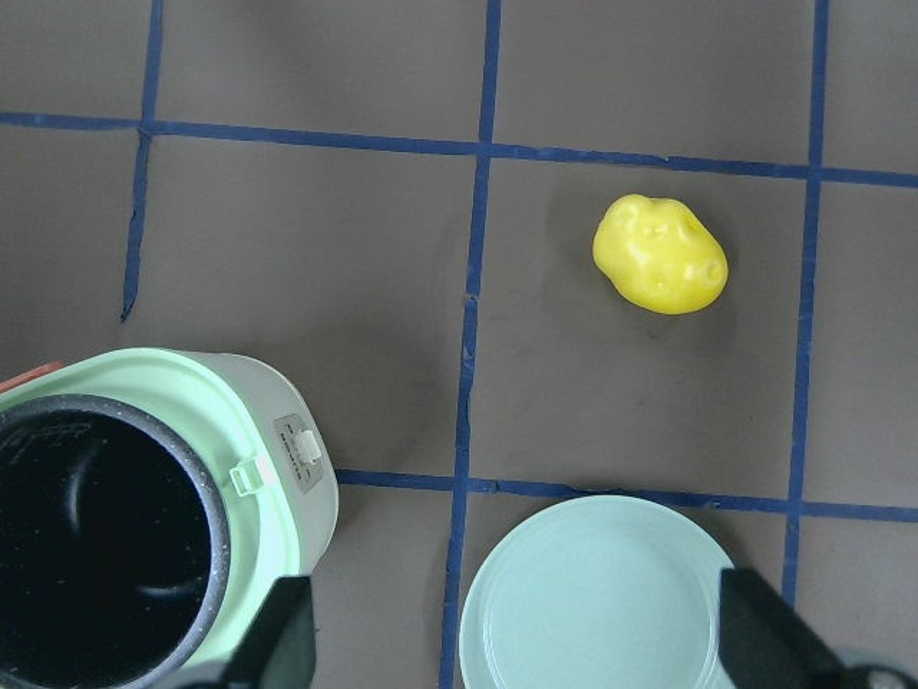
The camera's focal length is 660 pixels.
How much further along its pointing direction must the tool tip go to reach the level of the open pot near (102,546)? Round it. Tell me briefly.
Roughly 10 inches.
Side of the open pot near (102,546) with respect to the end effector: left or right? Tell me briefly.
That's left.
